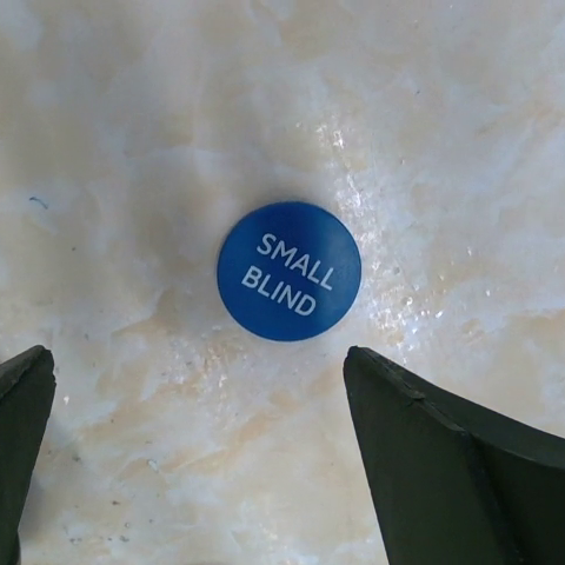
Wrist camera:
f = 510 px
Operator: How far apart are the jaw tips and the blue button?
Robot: Around 4.7 centimetres to the blue button.
